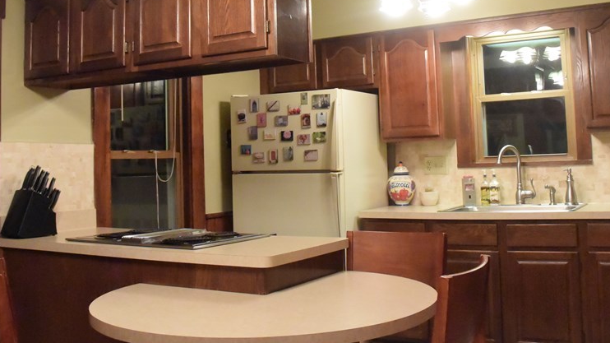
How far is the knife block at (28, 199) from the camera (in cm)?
340.7
